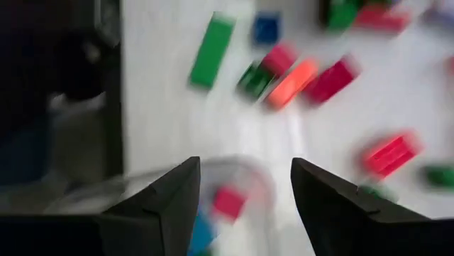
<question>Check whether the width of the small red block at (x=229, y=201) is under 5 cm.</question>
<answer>yes</answer>
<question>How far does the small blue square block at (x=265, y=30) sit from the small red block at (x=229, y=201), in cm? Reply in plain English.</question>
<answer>They're about 20.6 cm apart.</answer>
